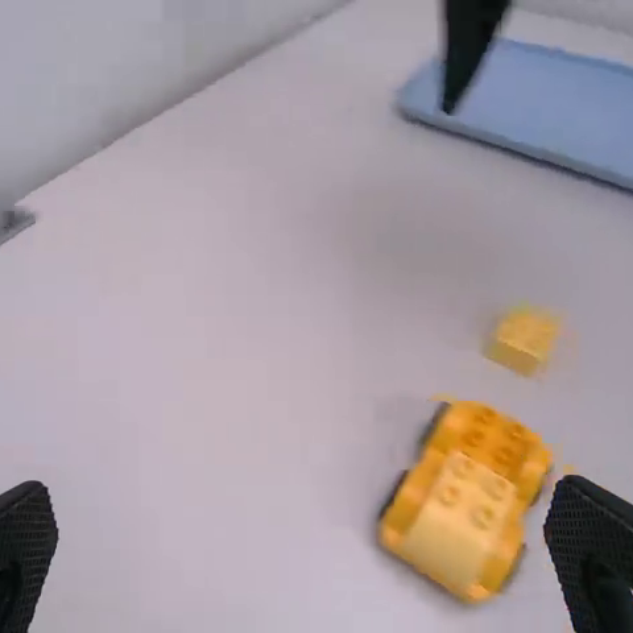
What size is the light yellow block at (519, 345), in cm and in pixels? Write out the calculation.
Real span ≈ 4.3 cm
Opposite edges: (509, 367), (538, 309)
Span in the image = √((538 − 509)² + (367 − 309)²) = 65 px
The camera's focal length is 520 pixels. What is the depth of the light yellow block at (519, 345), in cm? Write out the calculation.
Depth = focal length × real span ÷ span in the image = 520 × 4.3 ÷ 65 = 34.4 cm
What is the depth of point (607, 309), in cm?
36.5
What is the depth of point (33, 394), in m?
0.29
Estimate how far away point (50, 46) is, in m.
0.39
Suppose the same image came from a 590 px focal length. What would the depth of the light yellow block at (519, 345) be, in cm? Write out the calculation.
Depth = focal length × real span ÷ span in the image = 590 × 4.3 ÷ 65 = 39.0 cm
